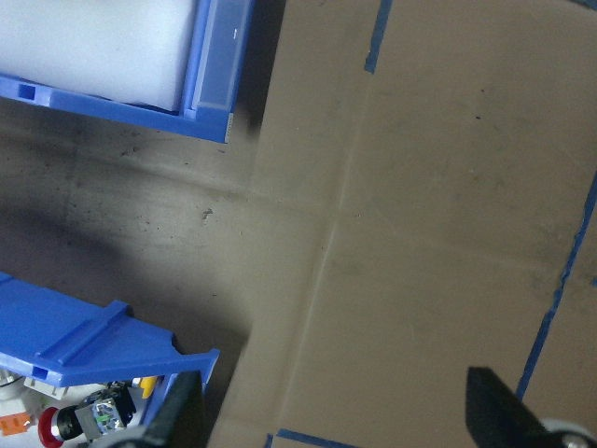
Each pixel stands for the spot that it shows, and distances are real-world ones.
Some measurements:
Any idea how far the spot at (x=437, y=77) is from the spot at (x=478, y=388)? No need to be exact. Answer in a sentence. distance from the spot at (x=437, y=77) to the spot at (x=478, y=388) is roughly 0.32 meters
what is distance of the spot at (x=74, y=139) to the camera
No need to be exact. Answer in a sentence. The z-distance from the camera to the spot at (x=74, y=139) is 0.41 meters.
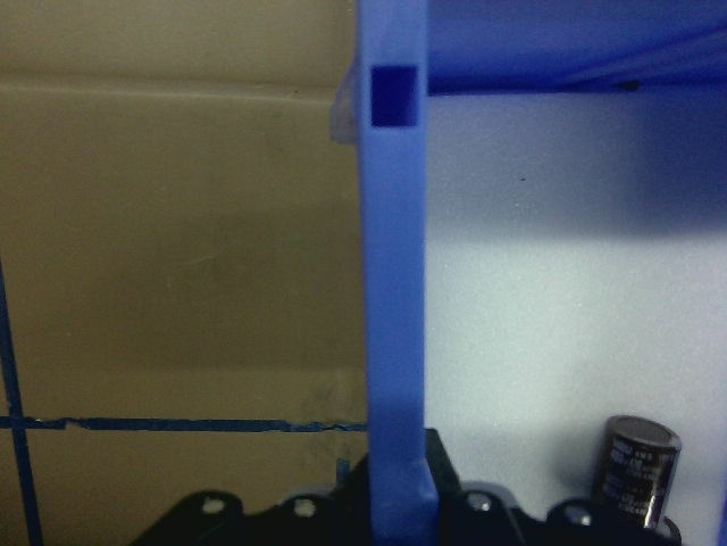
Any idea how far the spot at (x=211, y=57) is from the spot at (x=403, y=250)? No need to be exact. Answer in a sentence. distance from the spot at (x=211, y=57) to the spot at (x=403, y=250) is roughly 0.28 meters
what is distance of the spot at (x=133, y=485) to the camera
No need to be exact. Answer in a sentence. The z-distance from the camera to the spot at (x=133, y=485) is 0.39 meters.
